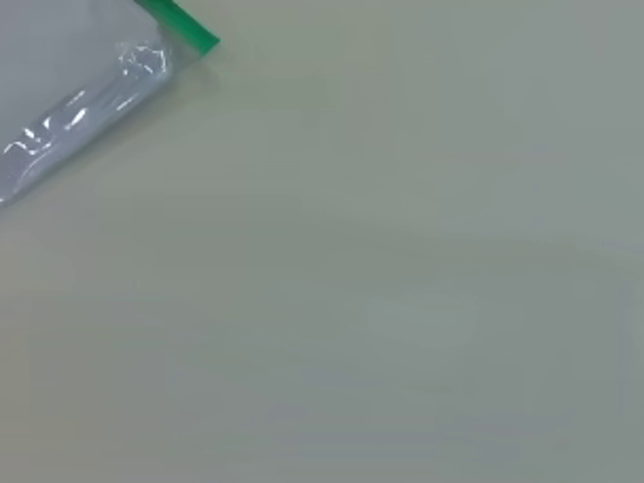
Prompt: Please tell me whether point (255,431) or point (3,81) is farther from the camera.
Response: point (3,81)

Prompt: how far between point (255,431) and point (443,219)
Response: 0.122 m

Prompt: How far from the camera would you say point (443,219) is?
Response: 0.541 m

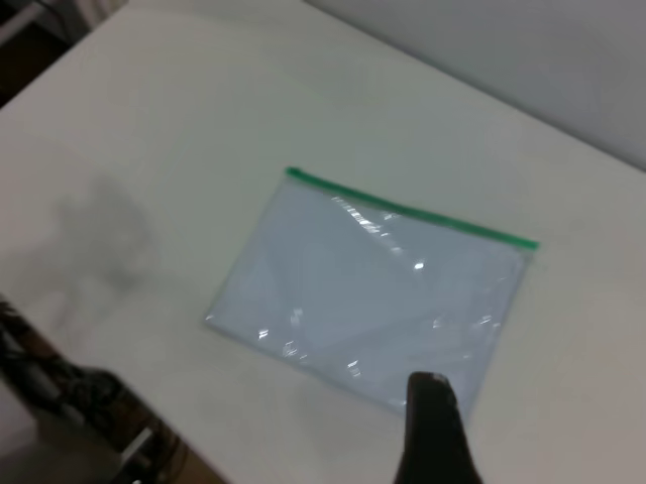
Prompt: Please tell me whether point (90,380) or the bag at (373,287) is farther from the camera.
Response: point (90,380)

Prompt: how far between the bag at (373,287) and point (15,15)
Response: 1.191 m

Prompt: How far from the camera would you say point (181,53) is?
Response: 0.922 m

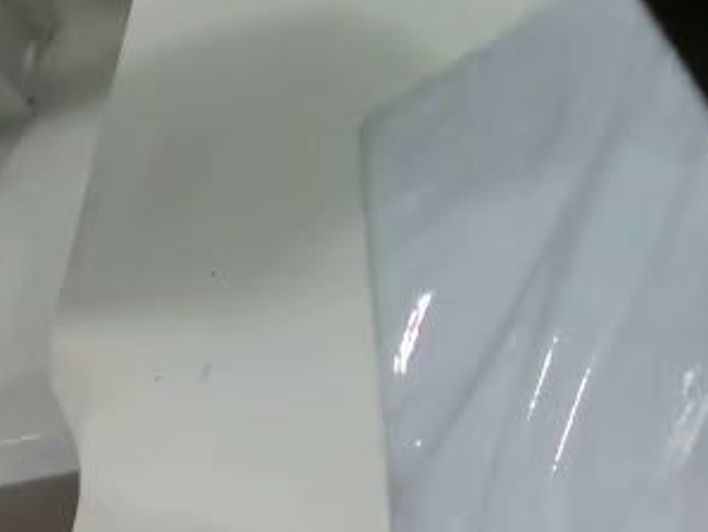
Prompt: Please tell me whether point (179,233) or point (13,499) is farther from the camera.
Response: point (13,499)

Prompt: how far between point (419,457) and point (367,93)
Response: 0.133 m

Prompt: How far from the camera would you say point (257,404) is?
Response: 0.385 m

